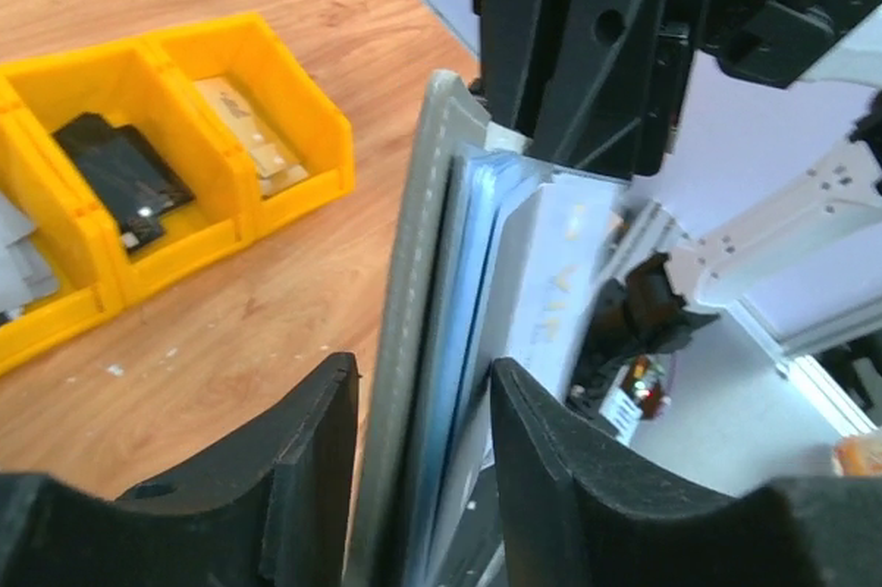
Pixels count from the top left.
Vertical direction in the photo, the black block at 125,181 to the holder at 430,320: down.
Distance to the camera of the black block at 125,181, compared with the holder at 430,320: farther.
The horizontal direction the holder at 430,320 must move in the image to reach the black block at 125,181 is left.
